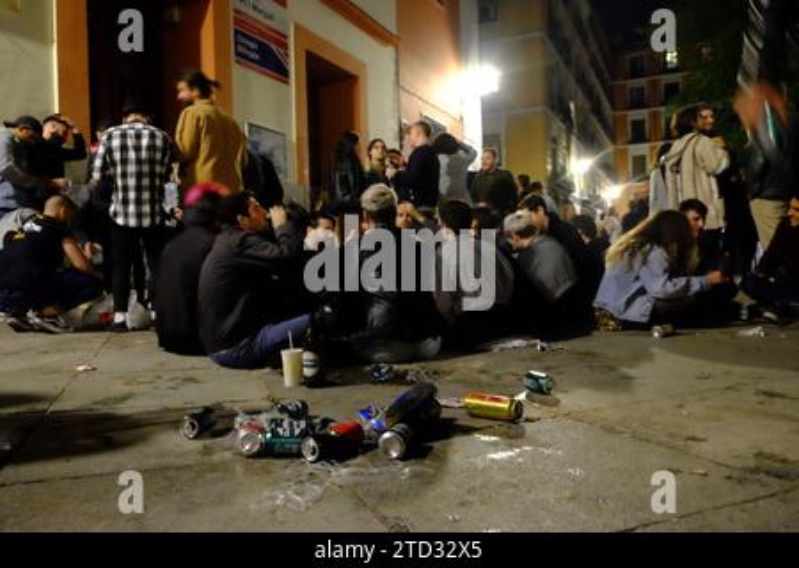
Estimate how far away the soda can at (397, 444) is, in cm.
261.3
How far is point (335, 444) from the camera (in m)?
2.609
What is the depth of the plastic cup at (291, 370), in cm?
388.1
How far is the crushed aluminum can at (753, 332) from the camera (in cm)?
556.2
